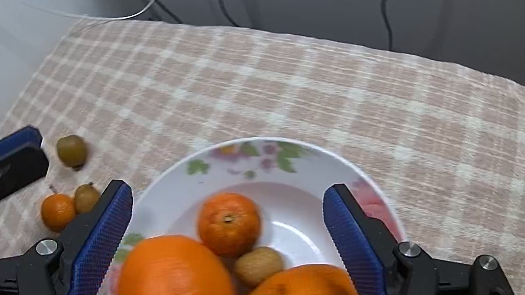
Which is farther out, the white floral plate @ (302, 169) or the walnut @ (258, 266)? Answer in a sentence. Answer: The white floral plate lies farther out.
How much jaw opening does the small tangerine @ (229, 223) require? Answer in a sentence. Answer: My estimate is 3.7 cm.
